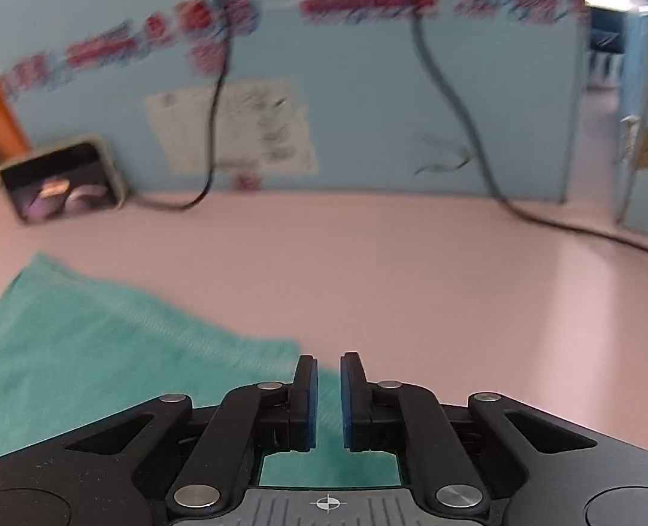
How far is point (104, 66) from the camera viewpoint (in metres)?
0.28

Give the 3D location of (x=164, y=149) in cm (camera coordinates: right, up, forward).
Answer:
(-12.7, 9.0, 33.4)

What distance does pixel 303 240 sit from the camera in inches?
11.48

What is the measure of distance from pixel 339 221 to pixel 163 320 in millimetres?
131

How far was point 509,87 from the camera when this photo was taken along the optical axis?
221mm

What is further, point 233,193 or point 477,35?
point 233,193

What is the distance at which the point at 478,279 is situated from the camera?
0.24m

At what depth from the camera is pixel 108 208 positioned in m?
0.37

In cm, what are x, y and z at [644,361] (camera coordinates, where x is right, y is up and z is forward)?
(16.5, -5.1, 18.3)

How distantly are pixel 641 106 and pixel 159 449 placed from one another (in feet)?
0.85

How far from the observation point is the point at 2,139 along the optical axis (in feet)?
1.47

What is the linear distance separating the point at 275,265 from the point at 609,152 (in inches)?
10.90

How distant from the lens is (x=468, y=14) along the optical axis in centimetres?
19.8

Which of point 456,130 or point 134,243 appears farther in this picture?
point 134,243

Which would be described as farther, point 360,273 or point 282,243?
point 282,243

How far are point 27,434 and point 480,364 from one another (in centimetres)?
26.2

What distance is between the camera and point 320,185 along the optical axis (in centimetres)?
31.7
